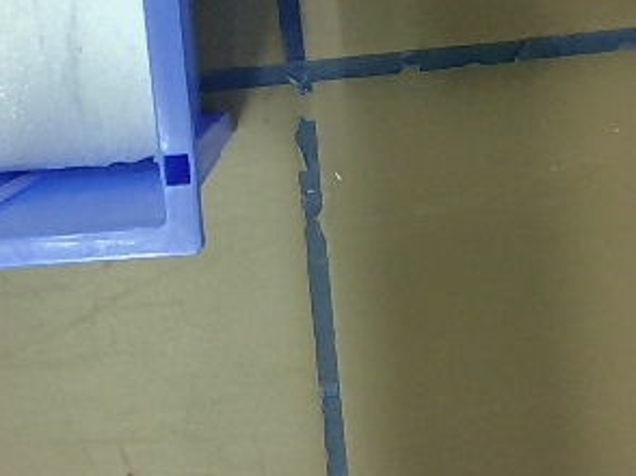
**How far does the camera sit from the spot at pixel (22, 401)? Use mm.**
around 500 millimetres

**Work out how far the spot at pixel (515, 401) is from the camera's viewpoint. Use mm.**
around 500 millimetres

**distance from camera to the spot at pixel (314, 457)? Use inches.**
around 19.9 inches

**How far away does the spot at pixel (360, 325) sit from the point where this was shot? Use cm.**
around 49.2 centimetres

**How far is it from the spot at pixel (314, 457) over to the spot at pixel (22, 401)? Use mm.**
around 147 millimetres

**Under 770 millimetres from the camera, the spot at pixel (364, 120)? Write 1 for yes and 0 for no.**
1

